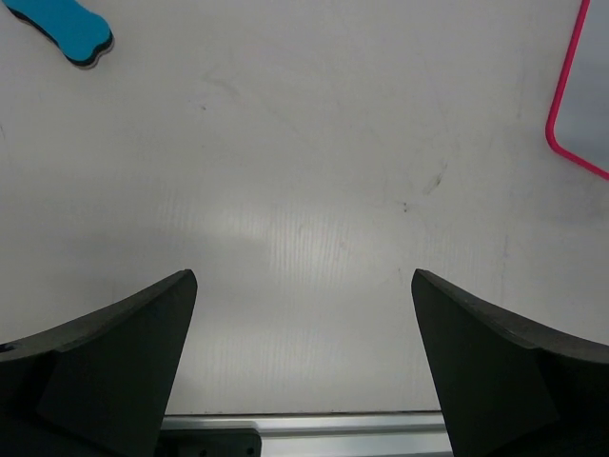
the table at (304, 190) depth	34.1 cm
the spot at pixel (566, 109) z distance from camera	41.6 cm
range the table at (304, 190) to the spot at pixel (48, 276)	22.0 cm
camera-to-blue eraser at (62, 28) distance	27.8 cm
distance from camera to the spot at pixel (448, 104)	37.6 cm
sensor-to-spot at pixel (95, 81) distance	29.5 cm
